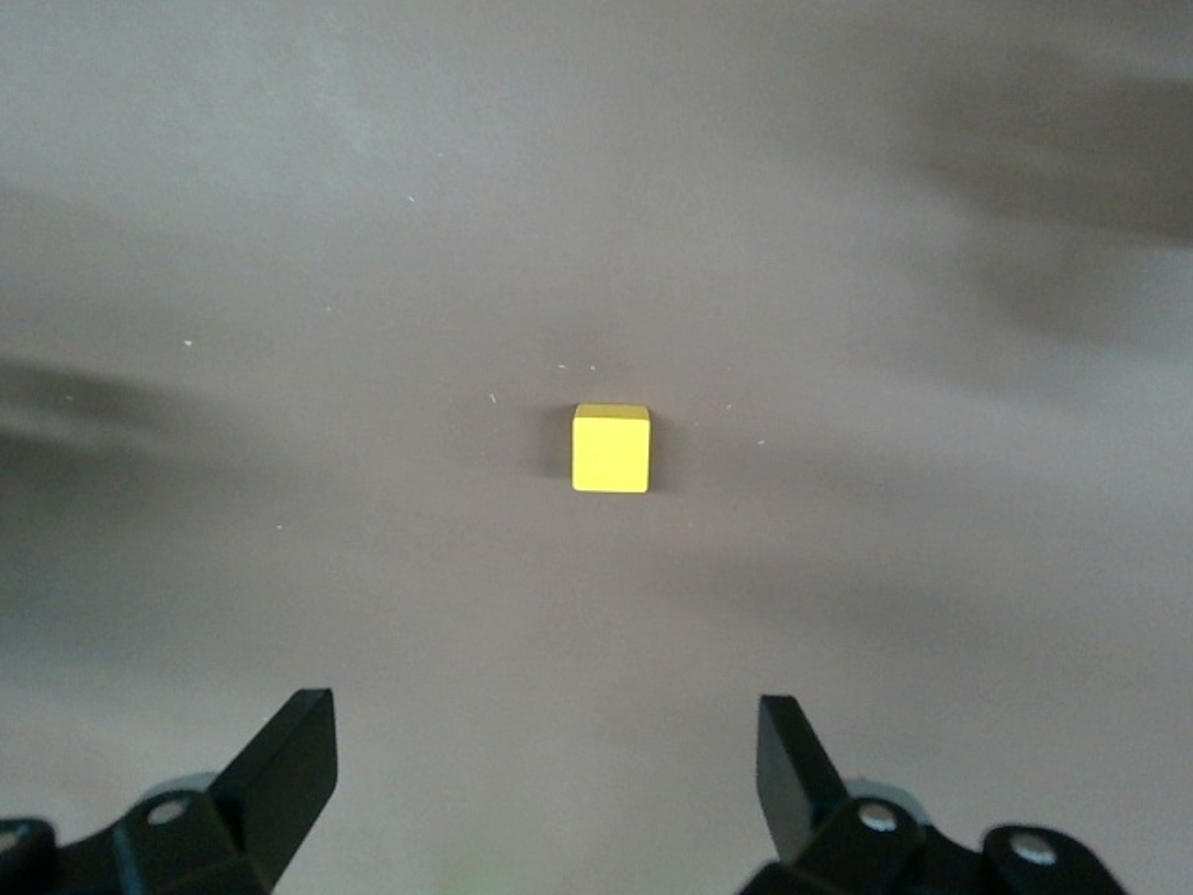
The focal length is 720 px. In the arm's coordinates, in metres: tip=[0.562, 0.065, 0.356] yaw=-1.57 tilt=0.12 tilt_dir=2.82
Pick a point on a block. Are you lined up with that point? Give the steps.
Block: at (612, 450)
Going straight down, the gripper lands at: (596, 435)
Offset right in the image ≈ 0.010 m
Offset up in the image ≈ -0.011 m
Image right, in the arm's axes = (cos(yaw), sin(yaw)) = (cos(-1.57), sin(-1.57)) = (0.001, -1.000)
Image up, in the arm's axes = (-sin(yaw), cos(yaw)) = (1.000, 0.001)
Move = offset right · image right + offset up · image up = 0.010 · (0.001, -1.000) + (-0.011) · (1.000, 0.001) = (-0.011, -0.010) m
Target = tip + move = (0.562, 0.065) + (-0.011, -0.010) = (0.551, 0.055) m
Distance to move = √((-0.011)² + (-0.010)²) = 0.015 m
Lined up (within 0.02 m)? 0.015 < 0.02, so yes
